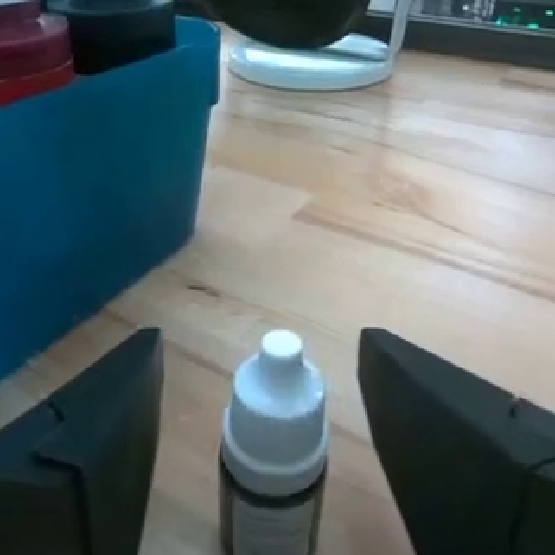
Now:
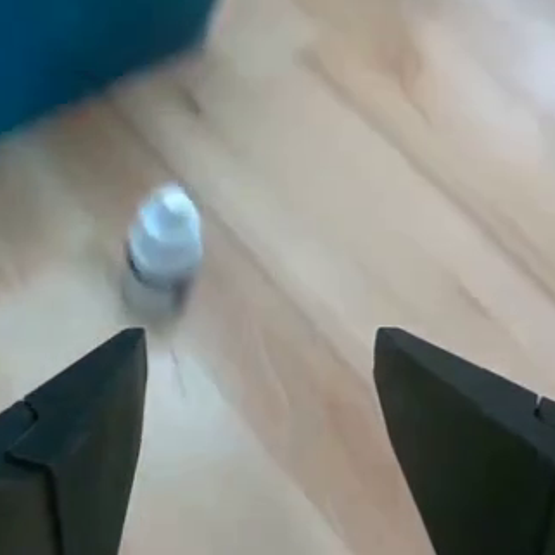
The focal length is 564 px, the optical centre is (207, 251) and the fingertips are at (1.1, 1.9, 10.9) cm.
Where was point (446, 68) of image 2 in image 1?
[449, 184]
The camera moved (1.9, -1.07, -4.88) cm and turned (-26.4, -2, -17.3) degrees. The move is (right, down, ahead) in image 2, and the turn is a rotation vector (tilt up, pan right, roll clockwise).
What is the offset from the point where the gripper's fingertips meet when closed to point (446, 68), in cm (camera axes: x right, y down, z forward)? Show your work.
In image 1: (449, 184)
Lens distortion: small
Without the rotation = (449, 184) rotated by (26.4, 2, 17.3) degrees = (564, -17)
Shift in x = 564 - 446 = 118 px
Pixels from centre = 564 - 207 = 357 px
Depth = (focal length · move right - pixels from centre · move ahead) / shift = (564 · 1.9 - 357 · (-4.88)) / 118 = (1071.6 - (-1742.16)) / 118 = 2813.76 / 118 = 23.8 cm
Right of the camera = (x - centre x) · depth / focal length = (446 - 207) · 23.8 / 564 = 10.1 cm
Down from the camera = (y - centre y) · depth / focal length = (68 - 251) · 23.8 / 564 = -7.7 cm
From the fingertips = (right, down, depth) - fingertips = (10.1, -7.7, 23.8) - (1.1, 1.9, 10.9) = (9.0, -9.6, 12.9) cm
Between the fingers? no
